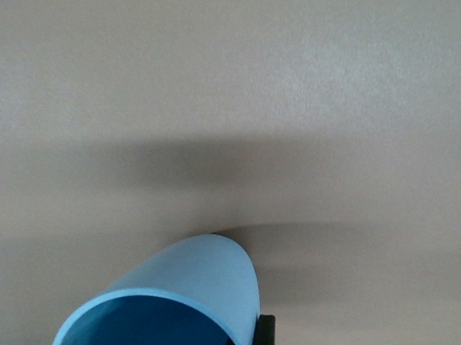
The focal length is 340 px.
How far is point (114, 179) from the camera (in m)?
0.213
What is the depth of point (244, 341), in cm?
12.6
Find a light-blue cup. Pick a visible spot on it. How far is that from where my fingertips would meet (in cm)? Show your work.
Where the fingertips would meet: pixel (254, 334), depth ≈ 16.4 cm
Light-blue cup: pixel (190, 299), depth ≈ 12.1 cm
Ahead = object depth − fingertip depth = 12.1 − 16.4 = -4.3 cm
Right of the fingertips ≈ -2.0 cm
Down from the fingertips ≈ -2.8 cm
Distance = √(ahead² + right² + down²) = √((-4.3)² + (-2.0)² + (-2.8)²) = 5.5 cm
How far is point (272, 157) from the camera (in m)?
0.207
